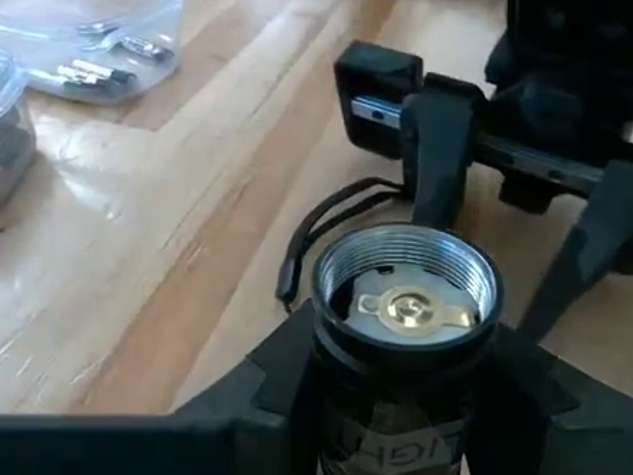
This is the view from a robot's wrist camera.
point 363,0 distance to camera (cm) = 41
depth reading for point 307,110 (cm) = 28
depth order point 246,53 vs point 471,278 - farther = point 246,53
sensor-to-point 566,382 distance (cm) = 6
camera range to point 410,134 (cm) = 19
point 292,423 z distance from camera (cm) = 6
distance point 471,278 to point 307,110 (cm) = 22
